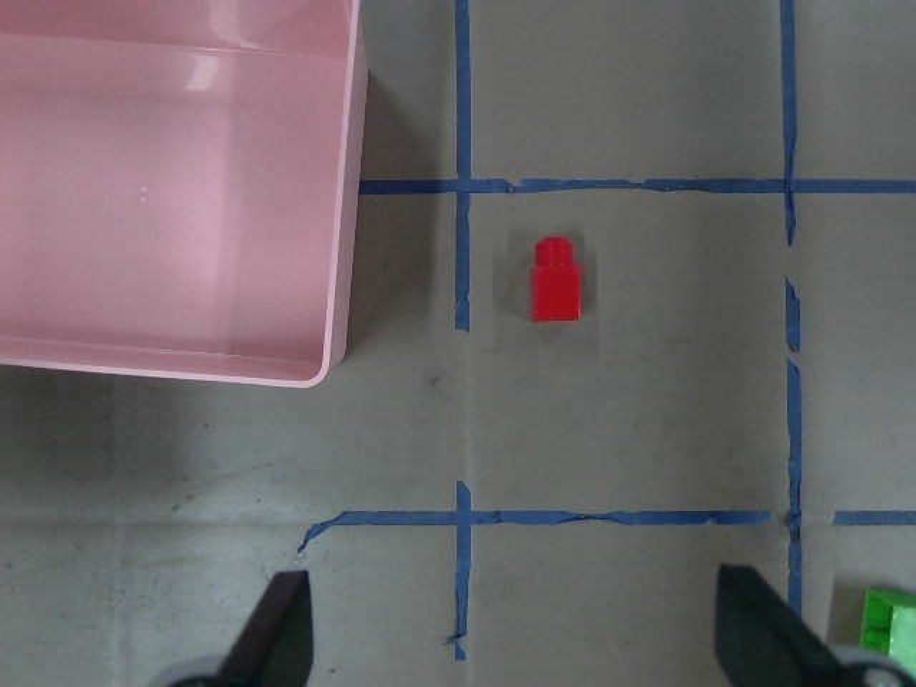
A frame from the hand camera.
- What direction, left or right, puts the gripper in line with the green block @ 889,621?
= right
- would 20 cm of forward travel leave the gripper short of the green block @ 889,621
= yes
